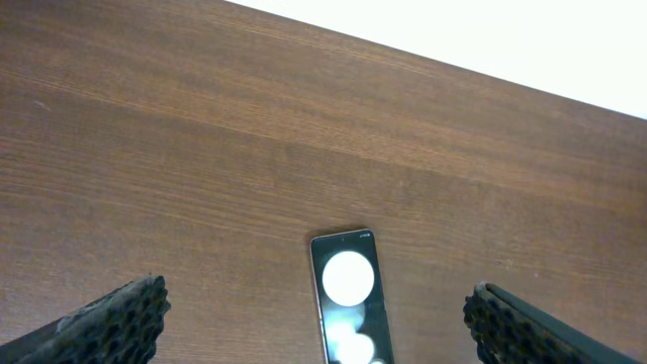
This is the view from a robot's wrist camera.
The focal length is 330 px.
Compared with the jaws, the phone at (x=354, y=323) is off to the right.
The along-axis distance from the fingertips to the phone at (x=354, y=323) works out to 17 cm.
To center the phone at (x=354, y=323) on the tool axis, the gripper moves 3 cm to the right and 21 cm down.
